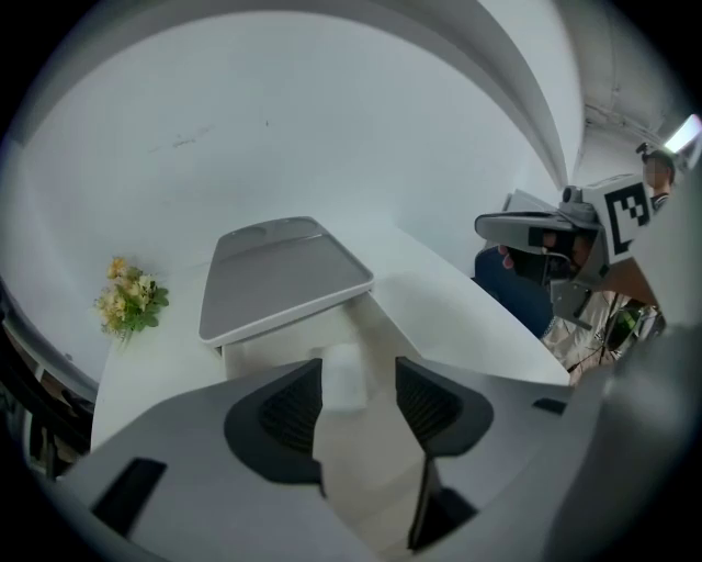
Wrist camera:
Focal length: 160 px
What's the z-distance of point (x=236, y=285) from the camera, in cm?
Approximately 17.4cm.
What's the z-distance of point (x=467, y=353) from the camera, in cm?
Approximately 20.8cm.
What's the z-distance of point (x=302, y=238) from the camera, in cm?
Approximately 26.2cm.
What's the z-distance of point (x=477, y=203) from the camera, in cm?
Approximately 68.2cm.
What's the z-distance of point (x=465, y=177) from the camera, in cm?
Approximately 54.2cm.
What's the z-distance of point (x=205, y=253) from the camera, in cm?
Approximately 32.6cm.
